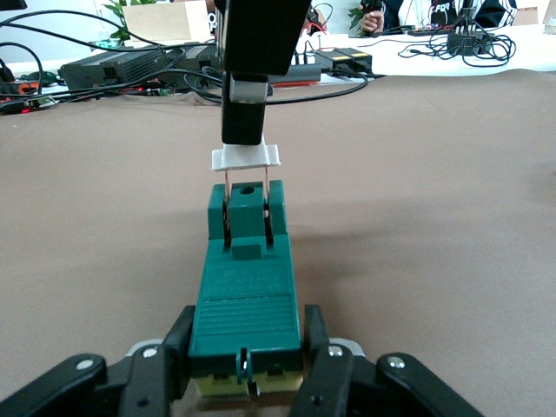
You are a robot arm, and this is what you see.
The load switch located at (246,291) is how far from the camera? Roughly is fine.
15 cm

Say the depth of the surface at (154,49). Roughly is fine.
70 cm

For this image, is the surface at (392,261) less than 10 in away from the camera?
Yes

